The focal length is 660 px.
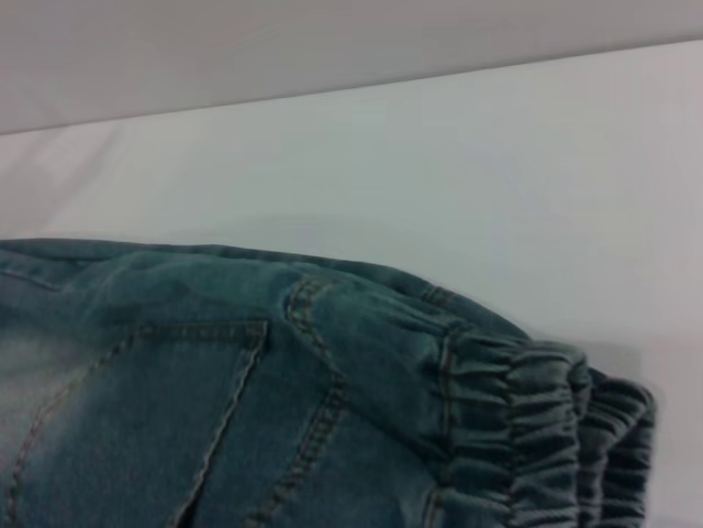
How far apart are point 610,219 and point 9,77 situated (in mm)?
419

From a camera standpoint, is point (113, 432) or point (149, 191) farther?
point (149, 191)

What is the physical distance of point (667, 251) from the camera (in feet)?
0.882

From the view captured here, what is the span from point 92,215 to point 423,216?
24.2 centimetres

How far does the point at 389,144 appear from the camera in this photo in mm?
366

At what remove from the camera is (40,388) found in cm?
35.5

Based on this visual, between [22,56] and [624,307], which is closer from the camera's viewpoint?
[624,307]

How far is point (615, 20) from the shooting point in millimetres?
320

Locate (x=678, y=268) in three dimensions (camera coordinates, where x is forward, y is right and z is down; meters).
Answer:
(0.264, 0.125, 0.001)

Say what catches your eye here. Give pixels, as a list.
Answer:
- gathered waistband (527, 418)
- shorts (275, 385)

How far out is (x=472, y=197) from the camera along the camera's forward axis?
12.75 inches

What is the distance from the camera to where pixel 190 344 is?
0.327 meters

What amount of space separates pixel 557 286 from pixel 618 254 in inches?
1.09

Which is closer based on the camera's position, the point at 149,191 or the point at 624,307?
the point at 624,307

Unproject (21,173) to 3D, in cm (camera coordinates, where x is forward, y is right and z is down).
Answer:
(51.6, -25.9, -7.1)

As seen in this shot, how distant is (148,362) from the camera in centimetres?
33.2

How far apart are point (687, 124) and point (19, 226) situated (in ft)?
1.412

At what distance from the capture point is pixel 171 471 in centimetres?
29.4
